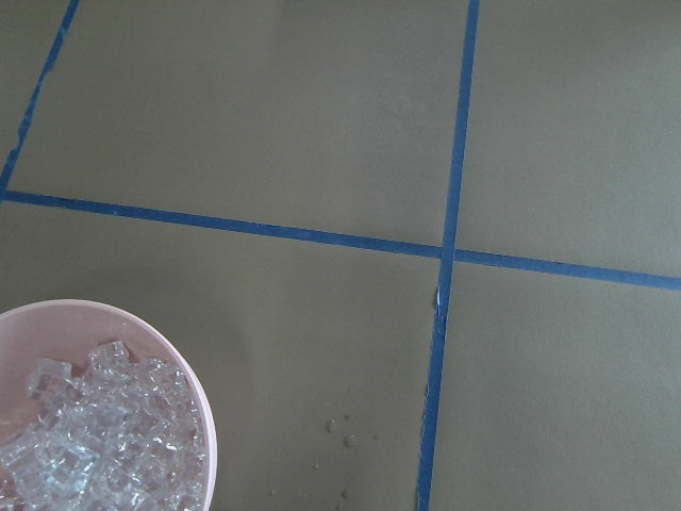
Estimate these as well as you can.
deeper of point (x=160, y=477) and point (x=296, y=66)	point (x=296, y=66)
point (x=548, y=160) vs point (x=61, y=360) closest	point (x=61, y=360)
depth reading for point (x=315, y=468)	37 centimeters
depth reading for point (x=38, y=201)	44 centimeters
